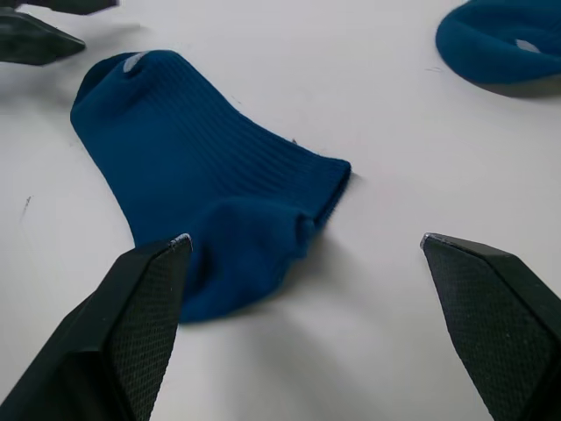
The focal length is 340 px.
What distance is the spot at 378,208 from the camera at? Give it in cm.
13.5 cm
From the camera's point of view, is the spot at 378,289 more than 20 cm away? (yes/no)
no
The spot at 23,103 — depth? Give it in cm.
24.8 cm
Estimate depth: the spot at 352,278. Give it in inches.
4.8 in
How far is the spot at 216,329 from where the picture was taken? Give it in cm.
12.4 cm
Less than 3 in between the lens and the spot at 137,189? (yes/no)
no
